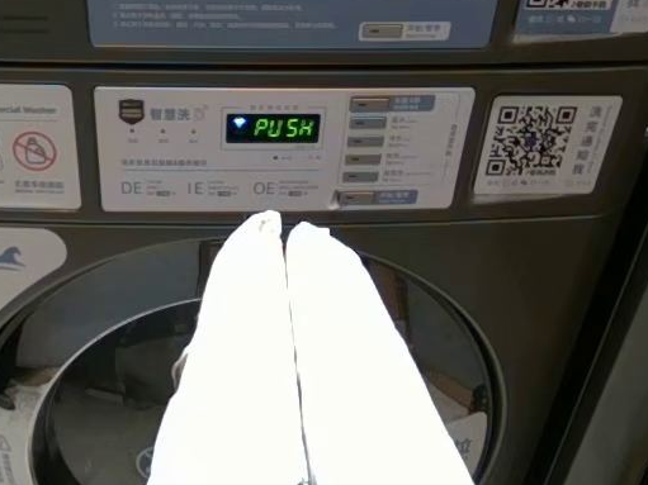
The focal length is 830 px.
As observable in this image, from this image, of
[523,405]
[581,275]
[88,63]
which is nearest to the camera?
[88,63]

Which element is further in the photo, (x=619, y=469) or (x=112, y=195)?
(x=619, y=469)

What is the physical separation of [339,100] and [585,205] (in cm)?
23.8

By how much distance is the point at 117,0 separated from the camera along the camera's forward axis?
550 millimetres

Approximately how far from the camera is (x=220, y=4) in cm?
56.1

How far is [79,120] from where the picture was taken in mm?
596

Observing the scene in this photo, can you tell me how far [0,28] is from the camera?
550 mm

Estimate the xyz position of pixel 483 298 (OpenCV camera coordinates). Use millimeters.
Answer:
(137, 50, 758)

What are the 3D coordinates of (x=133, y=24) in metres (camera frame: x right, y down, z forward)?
(-0.129, -0.147, 0.560)

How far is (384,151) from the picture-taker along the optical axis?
648mm

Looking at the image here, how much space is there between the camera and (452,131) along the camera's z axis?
0.65 m

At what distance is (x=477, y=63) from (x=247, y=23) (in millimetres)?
168

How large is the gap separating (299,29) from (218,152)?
0.11 meters

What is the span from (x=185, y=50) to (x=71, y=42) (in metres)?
0.08

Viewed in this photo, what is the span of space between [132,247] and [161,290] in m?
0.06

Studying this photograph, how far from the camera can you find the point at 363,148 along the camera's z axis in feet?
2.11

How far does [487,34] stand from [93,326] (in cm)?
39.5

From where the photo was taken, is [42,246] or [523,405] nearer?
[42,246]

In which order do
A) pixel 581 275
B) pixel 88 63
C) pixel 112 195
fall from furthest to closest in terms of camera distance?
pixel 581 275, pixel 112 195, pixel 88 63

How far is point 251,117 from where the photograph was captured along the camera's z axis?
61.2cm

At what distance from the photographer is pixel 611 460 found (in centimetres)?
89.5

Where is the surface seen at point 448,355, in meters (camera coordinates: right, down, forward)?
(0.113, 0.106, 0.793)

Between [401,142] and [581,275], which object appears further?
[581,275]
